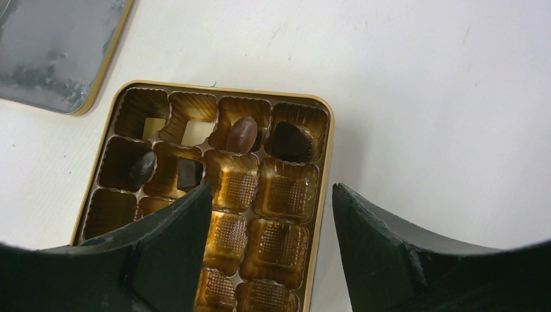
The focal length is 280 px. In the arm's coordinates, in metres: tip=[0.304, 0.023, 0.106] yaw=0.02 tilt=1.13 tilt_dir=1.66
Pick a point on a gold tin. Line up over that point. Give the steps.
Gold tin: at (268, 190)
Where the gripper would land: (288, 201)
Error right in the image ≈ -0.017 m
Error up in the image ≈ 0.010 m
Image right, in the arm's axes = (cos(yaw), sin(yaw)) = (cos(0.02), sin(0.02)) = (1.000, 0.020)
Image up, in the arm's axes = (-sin(yaw), cos(yaw)) = (-0.020, 1.000)
Move = error right · image right + error up · image up = -0.017 · (1.000, 0.020) + 0.010 · (-0.020, 1.000) = (-0.017, 0.010) m
Target = tip + move = (0.304, 0.023) + (-0.017, 0.010) = (0.287, 0.033) m
Distance to move = √((-0.017)² + 0.010²) = 0.01972 m
Lined up before moving (within 0.02 m)? 0.01972 < 0.02, so yes
